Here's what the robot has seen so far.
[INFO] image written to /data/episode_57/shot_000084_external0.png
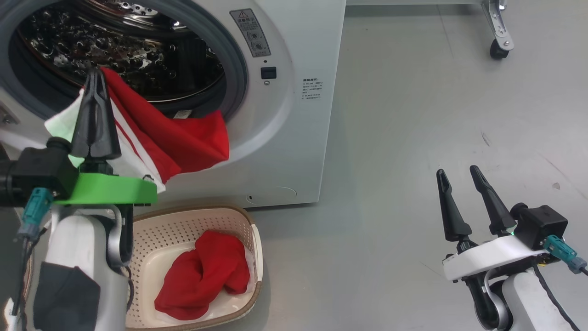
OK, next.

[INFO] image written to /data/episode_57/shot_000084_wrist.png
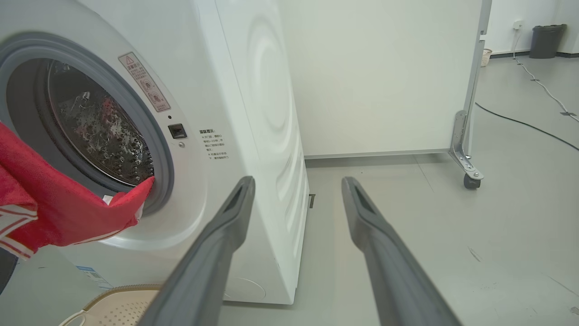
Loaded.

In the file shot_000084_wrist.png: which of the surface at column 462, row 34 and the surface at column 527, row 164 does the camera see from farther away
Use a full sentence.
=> Ranking the surface at column 462, row 34 and the surface at column 527, row 164 by depth, the farther comes out as the surface at column 527, row 164.
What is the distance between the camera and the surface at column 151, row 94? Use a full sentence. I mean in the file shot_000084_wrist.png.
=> Relative to the camera, the surface at column 151, row 94 sits at a depth of 11.4 inches.
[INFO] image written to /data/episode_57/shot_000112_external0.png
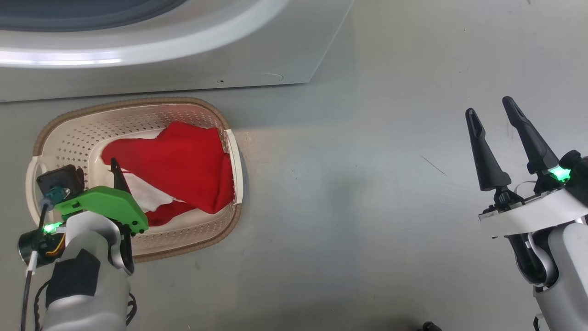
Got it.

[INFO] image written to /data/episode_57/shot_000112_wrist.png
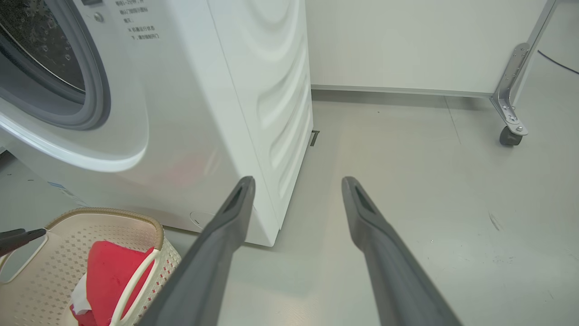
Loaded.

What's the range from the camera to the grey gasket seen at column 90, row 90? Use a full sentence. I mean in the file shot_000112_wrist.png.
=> The range from the camera to the grey gasket seen at column 90, row 90 is 10.6 inches.
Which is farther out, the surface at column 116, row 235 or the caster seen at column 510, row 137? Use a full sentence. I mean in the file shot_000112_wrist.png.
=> Of the pair the surface at column 116, row 235 and the caster seen at column 510, row 137, the one farther out is the caster seen at column 510, row 137.
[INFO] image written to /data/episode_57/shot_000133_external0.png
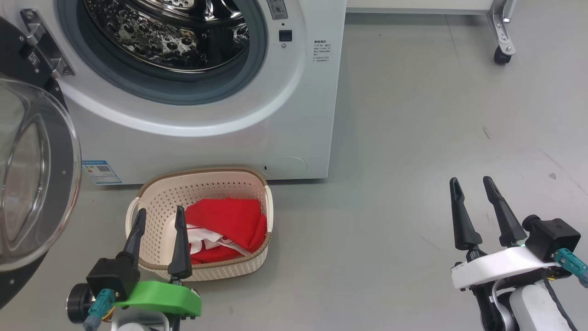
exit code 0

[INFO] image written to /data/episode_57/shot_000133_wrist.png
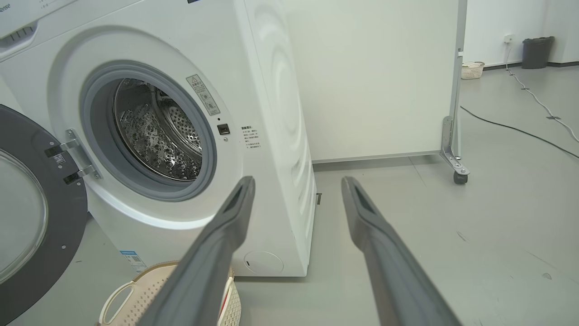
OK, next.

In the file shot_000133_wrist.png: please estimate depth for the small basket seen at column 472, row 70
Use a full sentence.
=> The small basket seen at column 472, row 70 has a depth from the camera of 90.8 inches.
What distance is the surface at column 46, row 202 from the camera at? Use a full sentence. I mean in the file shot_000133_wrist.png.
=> The surface at column 46, row 202 is at a depth of 17.6 inches.
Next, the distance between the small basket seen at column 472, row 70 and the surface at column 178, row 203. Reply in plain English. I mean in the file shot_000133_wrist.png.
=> Straight-line distance, the small basket seen at column 472, row 70 to the surface at column 178, row 203: 122.9 inches.
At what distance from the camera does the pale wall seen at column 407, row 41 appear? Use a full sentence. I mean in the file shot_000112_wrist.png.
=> The estimated depth of the pale wall seen at column 407, row 41 from the camera is 25.1 inches.
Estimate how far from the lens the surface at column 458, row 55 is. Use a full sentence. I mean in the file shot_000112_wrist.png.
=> The range from the camera to the surface at column 458, row 55 is 24.6 inches.
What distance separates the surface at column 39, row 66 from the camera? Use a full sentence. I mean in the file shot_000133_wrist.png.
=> As far as I can tell, the surface at column 39, row 66 is 16.5 inches from the camera.
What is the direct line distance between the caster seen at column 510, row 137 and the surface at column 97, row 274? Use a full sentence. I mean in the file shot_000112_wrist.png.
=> The distance from the caster seen at column 510, row 137 to the surface at column 97, row 274 is 39.4 inches.
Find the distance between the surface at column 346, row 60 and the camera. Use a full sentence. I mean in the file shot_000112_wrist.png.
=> Along the camera's viewing axis, the surface at column 346, row 60 is 28.6 inches out.
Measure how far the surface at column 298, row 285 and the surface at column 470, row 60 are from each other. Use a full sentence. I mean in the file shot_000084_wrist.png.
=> The distance of the surface at column 298, row 285 from the surface at column 470, row 60 is about 34.0 inches.
